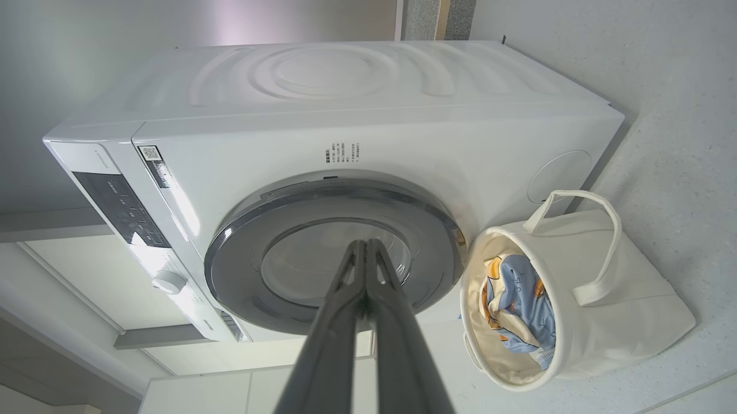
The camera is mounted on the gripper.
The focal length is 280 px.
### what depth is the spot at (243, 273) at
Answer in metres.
Along the camera's viewing axis, the spot at (243, 273) is 0.517m out.

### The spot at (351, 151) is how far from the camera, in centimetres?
The estimated depth of the spot at (351, 151) from the camera is 39.5cm.

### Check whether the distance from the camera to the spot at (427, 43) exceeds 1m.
No

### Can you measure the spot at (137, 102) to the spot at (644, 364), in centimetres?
The real-world distance between the spot at (137, 102) and the spot at (644, 364) is approximately 90.6cm.

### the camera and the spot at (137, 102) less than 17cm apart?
No

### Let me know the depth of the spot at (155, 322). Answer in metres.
The spot at (155, 322) appears at a camera distance of 1.900m.

